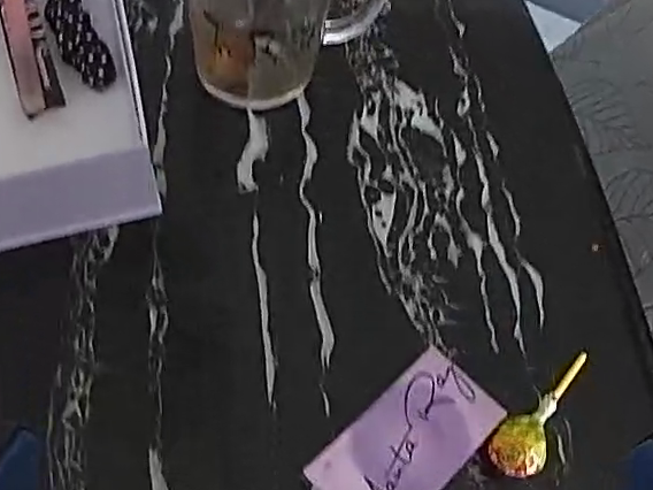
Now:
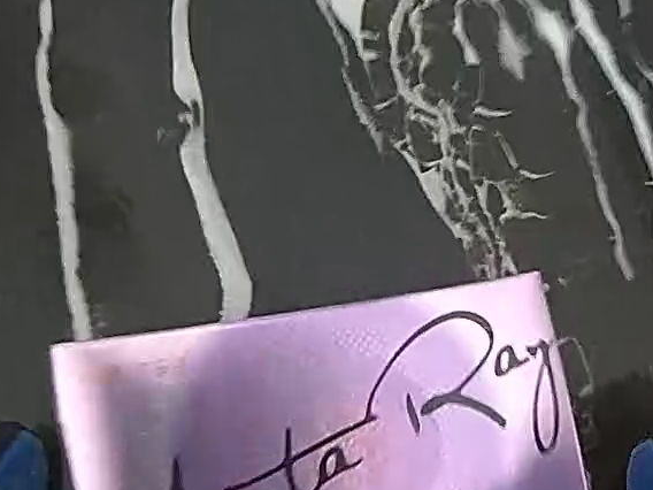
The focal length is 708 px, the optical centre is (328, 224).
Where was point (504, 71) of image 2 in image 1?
[448, 262]
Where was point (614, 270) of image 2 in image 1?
[489, 349]
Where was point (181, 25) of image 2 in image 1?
[312, 236]
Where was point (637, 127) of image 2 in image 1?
[512, 287]
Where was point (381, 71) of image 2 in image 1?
[393, 261]
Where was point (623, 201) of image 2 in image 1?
[499, 320]
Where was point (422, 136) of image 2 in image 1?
[407, 288]
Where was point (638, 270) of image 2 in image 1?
[502, 349]
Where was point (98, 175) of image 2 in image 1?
[277, 293]
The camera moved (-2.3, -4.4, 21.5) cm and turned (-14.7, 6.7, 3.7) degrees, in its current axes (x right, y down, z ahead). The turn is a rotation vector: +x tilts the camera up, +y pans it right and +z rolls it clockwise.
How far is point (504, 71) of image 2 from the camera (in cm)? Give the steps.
Match in image 1: (448, 262)
Lens distortion: small
Corrected for the turn = (448, 262) rotated by (14.7, -6.7, -3.7) degrees = (362, 74)
Disparity in x = 362 - 504 = -142 px
Pixels from centre = 362 - 328 = 34 px
Depth = (focal length * move right - pixels from centre * move ahead) / disparity = (708 * (-2.3) - 34 * 21.5) / (-142) = (-1628.4 - 731) / (-142) = -2359.4 / (-142) = 16.6 cm
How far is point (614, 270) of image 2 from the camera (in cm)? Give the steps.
Match in image 1: (489, 349)
Lens distortion: too large to triangulate
Depth ≈ 15.1 cm
